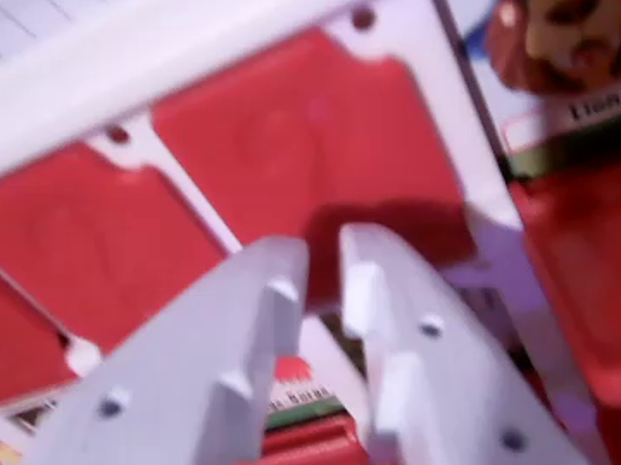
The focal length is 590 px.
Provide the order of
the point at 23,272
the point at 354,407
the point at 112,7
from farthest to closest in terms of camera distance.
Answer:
the point at 354,407 → the point at 23,272 → the point at 112,7

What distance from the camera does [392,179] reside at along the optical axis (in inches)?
2.79

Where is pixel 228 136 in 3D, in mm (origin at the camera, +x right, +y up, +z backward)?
(-9, 11, -67)

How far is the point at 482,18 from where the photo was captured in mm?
64

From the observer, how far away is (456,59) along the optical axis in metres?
0.067

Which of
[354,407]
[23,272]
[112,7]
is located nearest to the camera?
[112,7]

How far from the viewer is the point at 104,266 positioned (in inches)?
3.09

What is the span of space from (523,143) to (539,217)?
0.010 m

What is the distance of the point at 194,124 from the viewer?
0.215 ft

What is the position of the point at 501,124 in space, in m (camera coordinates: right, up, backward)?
(0.023, 0.013, -0.073)

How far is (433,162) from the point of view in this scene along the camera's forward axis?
69 millimetres

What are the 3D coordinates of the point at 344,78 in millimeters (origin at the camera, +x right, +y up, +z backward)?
(4, 16, -62)

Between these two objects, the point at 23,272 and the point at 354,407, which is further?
the point at 354,407

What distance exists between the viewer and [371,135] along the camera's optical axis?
67mm

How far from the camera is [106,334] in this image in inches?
3.44

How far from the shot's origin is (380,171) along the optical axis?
0.070 metres

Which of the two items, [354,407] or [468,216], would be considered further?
[354,407]

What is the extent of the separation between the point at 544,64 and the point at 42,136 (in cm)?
5.6

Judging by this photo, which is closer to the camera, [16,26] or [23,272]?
[16,26]

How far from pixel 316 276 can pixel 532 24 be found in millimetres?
40

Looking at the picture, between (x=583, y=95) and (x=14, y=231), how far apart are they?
71mm

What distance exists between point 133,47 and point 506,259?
0.174ft

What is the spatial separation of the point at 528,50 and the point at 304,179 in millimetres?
29
